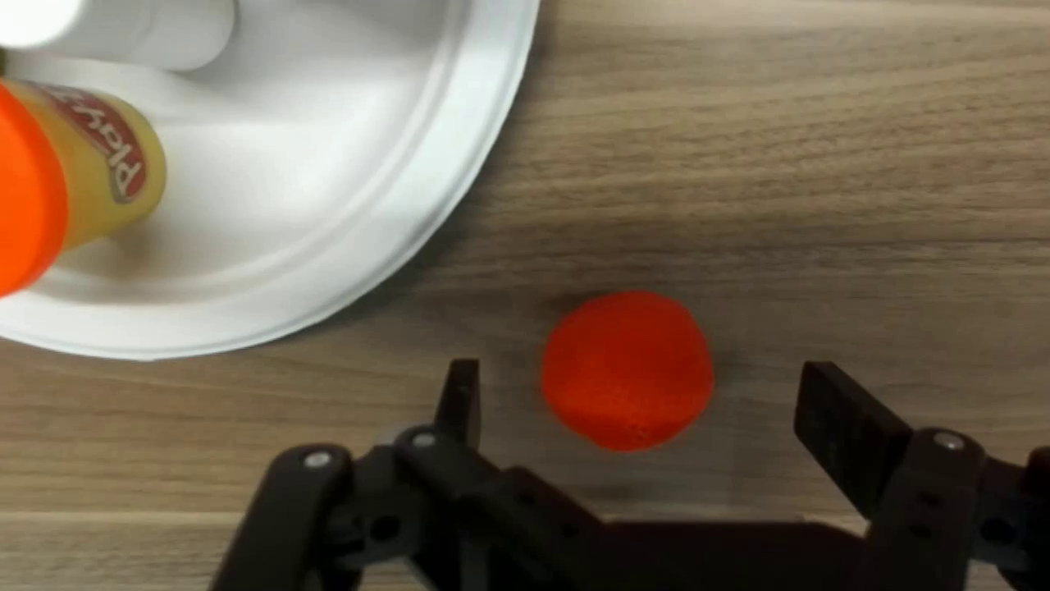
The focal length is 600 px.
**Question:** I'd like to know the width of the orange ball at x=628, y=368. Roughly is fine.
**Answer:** Around 4 centimeters across.

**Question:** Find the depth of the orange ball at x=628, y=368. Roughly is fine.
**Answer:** That's 14 centimeters.

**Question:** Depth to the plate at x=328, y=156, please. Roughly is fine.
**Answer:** Around 17 centimeters.

